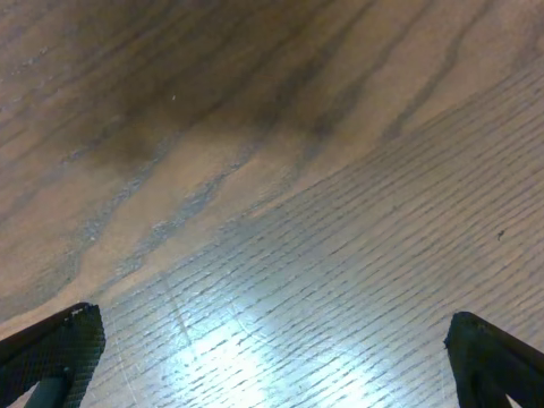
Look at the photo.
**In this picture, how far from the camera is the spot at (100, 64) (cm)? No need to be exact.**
15 cm from the camera.

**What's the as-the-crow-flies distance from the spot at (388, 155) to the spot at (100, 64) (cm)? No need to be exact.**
Around 13 cm.

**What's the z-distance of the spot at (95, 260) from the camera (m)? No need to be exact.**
That's 0.16 m.

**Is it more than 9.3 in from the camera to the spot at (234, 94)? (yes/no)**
no

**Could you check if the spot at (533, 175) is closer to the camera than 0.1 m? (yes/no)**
no

